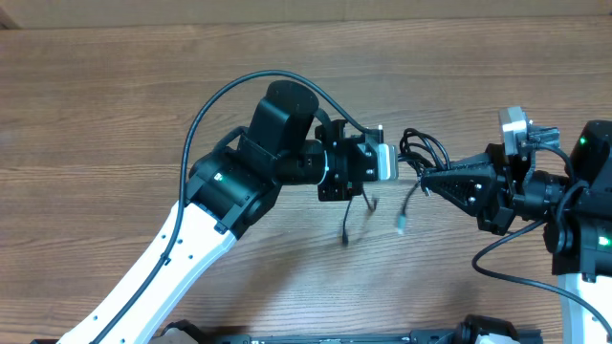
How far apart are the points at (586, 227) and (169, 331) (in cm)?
56.3
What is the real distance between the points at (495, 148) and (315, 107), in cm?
24.0
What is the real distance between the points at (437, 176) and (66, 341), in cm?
42.2
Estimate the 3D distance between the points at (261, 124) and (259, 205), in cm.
8.2
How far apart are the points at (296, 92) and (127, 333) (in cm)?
28.5
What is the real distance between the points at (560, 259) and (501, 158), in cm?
12.9
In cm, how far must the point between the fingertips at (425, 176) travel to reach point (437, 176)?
1.8
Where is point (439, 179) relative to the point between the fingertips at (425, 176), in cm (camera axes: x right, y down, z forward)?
1.4, 0.3, -1.2
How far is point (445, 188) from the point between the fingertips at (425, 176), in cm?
2.8
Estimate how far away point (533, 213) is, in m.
0.510
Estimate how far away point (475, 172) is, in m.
0.509
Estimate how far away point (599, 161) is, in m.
0.457
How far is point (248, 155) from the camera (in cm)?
47.3
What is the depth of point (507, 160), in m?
0.520
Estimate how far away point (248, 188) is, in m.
0.438
